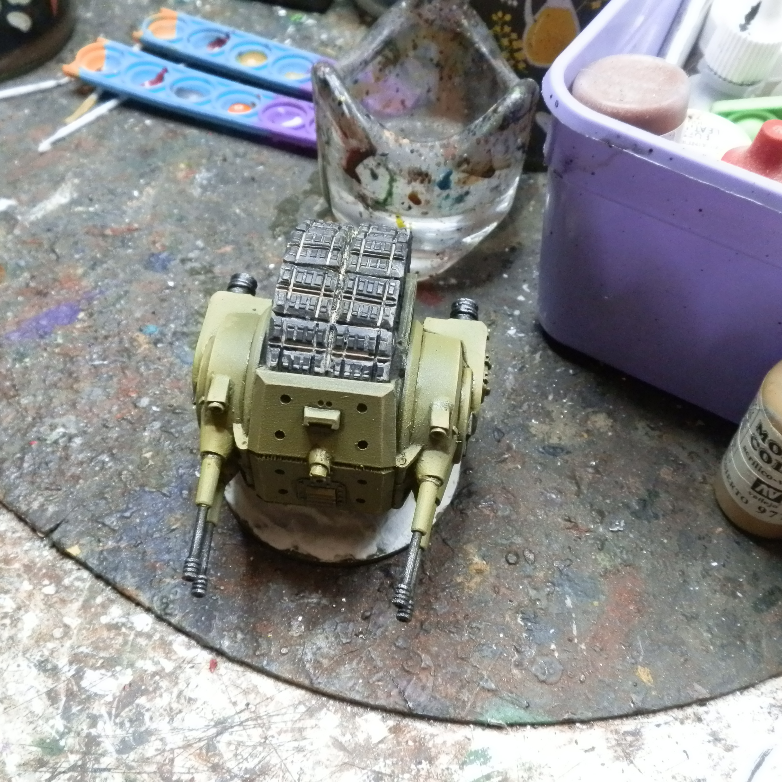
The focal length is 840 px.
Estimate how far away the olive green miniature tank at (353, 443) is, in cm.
19.9
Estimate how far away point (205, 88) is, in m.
0.31
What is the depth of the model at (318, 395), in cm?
19.9
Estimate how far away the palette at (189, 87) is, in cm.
31.6
